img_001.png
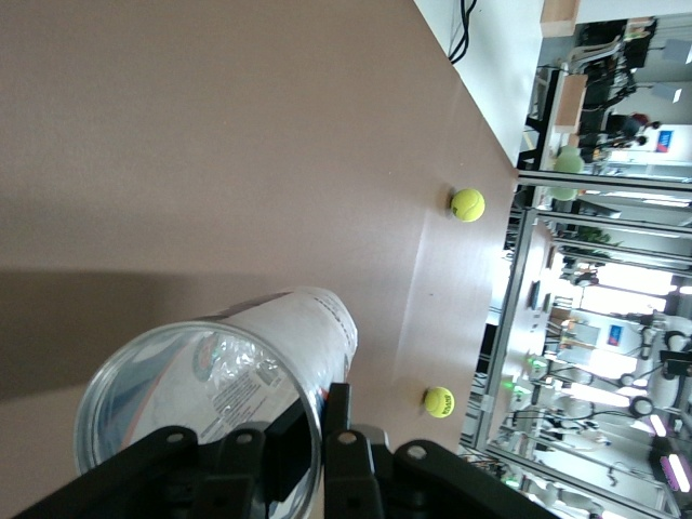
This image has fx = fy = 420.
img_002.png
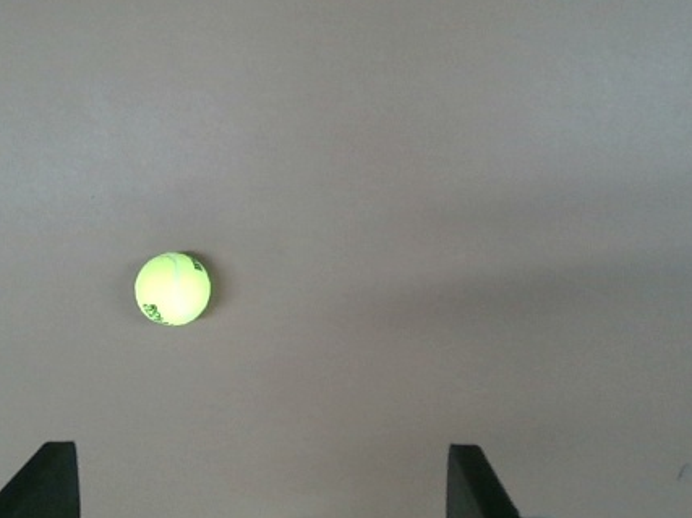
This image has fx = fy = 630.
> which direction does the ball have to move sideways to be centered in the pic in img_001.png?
left
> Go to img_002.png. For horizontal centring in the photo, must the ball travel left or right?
right
